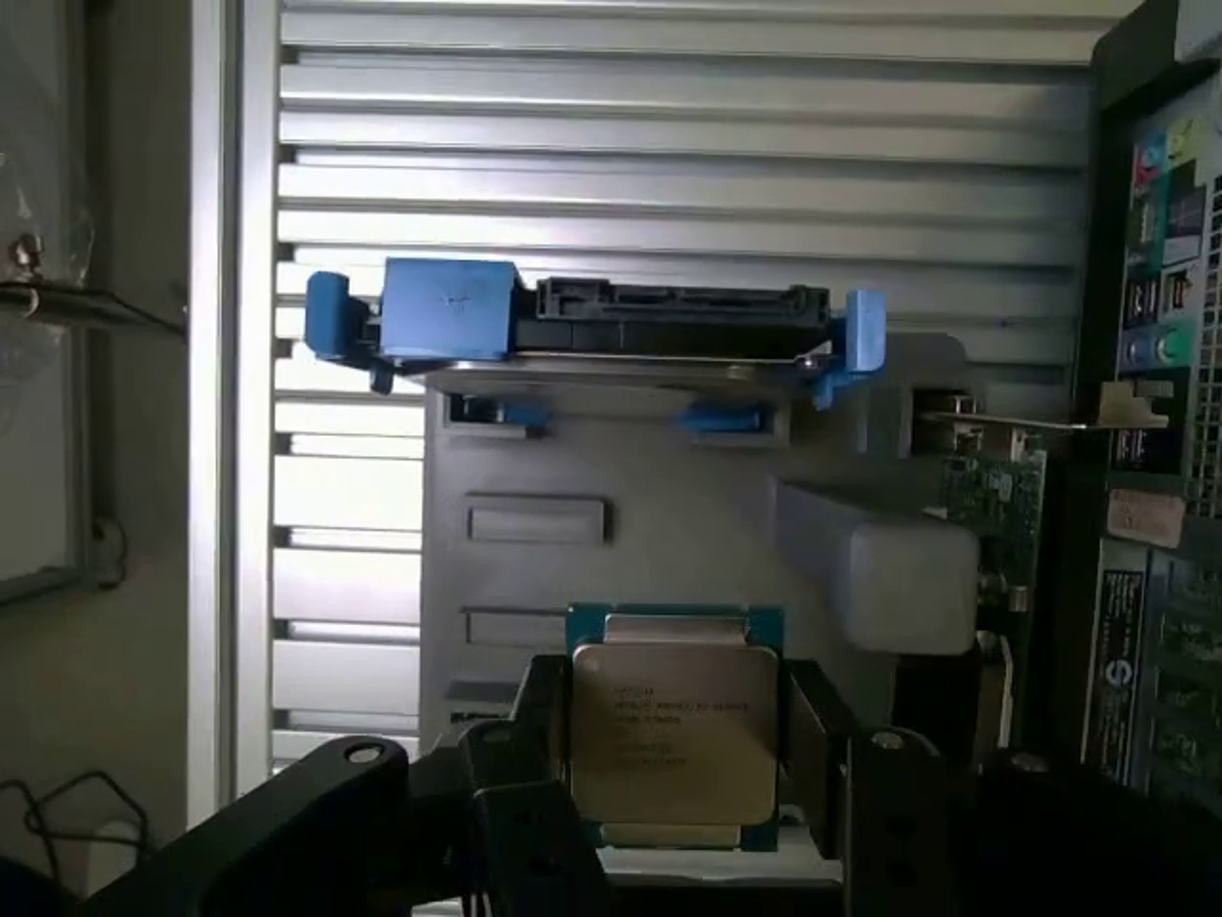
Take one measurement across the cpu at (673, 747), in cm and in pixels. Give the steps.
Real size ≈ 4.4 cm
Opposite edges: (672, 844), (675, 605)
Size in the image = √((675 - 672)² + (844 - 605)²) = 239 px
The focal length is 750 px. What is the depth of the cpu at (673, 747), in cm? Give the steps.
Depth = focal length × real size / size in the image = 750 × 4.4 / 239 = 13.8 cm
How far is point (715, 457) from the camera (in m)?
0.30
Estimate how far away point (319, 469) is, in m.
0.32
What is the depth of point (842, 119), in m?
0.30
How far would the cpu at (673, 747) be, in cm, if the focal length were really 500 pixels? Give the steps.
Depth = focal length × real size / size in the image = 500 × 4.4 / 239 = 9.2 cm
